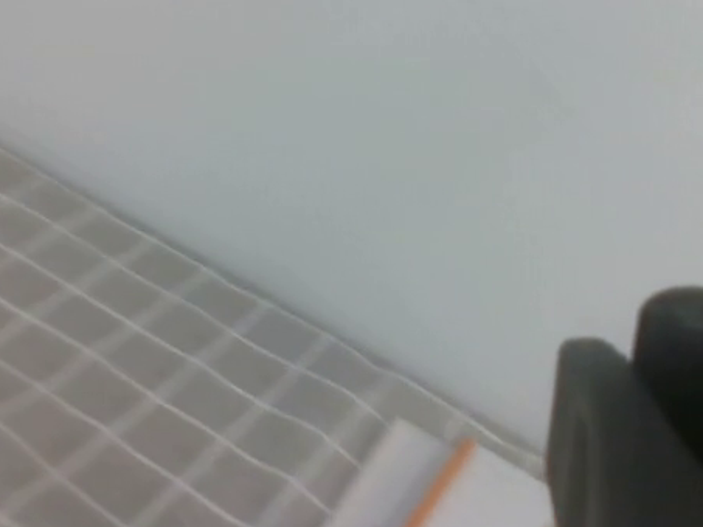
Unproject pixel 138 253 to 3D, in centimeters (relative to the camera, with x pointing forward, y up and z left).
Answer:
(63.6, 0.7, 14.5)

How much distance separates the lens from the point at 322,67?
524 mm

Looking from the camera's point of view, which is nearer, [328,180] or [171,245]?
[328,180]

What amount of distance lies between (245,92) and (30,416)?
223 millimetres

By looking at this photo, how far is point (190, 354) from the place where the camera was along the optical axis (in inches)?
22.36

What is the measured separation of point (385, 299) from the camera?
0.587 m

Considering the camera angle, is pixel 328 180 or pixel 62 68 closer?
pixel 328 180

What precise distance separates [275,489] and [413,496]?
0.247ft

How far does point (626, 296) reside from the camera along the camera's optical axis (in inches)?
19.71

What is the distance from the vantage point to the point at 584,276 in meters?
0.507

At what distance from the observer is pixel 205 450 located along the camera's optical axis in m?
0.513

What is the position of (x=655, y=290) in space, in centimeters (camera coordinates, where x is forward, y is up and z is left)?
(48.9, -1.4, -15.5)

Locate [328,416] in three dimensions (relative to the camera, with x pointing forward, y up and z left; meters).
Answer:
(0.554, -0.090, 0.014)

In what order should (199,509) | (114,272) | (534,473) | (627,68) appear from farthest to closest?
(114,272)
(534,473)
(199,509)
(627,68)

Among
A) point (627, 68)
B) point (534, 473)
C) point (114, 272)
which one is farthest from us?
point (114, 272)

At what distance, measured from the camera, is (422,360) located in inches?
23.39

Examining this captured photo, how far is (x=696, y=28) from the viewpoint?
419 millimetres

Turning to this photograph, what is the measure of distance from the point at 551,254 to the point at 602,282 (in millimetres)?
30

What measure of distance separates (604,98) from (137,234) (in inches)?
13.41

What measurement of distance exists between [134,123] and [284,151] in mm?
121

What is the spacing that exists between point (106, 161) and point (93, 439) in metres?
0.228

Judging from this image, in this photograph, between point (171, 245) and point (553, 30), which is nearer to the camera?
point (553, 30)

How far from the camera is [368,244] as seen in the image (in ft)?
1.874
